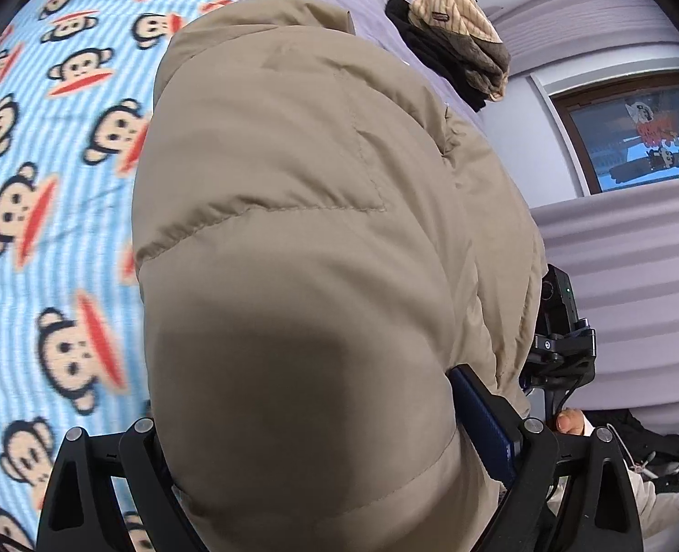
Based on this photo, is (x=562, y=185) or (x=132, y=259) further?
(x=562, y=185)

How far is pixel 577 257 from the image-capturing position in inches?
33.67

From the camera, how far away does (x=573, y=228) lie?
0.872 m

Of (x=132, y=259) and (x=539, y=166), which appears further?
(x=539, y=166)

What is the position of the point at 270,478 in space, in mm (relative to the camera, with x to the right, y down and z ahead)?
(-17, 51, 56)

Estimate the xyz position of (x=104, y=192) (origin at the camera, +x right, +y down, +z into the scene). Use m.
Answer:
(-0.157, -0.058, 0.134)

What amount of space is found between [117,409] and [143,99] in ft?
0.772

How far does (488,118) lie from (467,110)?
81.8cm

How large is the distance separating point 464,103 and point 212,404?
3.072ft

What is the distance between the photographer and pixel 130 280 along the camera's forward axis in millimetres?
144

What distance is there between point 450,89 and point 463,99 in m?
0.086

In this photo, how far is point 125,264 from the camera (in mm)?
143

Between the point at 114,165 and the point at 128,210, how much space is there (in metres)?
0.036

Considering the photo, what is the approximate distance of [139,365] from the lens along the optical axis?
13.4 centimetres

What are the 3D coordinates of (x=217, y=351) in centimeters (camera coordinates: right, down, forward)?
(-2.7, 1.7, 5.8)

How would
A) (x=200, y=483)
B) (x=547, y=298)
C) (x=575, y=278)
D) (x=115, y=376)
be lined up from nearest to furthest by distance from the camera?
(x=200, y=483)
(x=115, y=376)
(x=547, y=298)
(x=575, y=278)

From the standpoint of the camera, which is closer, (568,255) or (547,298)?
(547,298)

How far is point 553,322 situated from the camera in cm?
20.0

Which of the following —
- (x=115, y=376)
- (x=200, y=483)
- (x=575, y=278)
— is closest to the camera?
(x=200, y=483)

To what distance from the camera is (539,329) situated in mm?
214

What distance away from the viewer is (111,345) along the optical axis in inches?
4.83

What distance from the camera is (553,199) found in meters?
0.961

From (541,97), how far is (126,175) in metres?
1.760
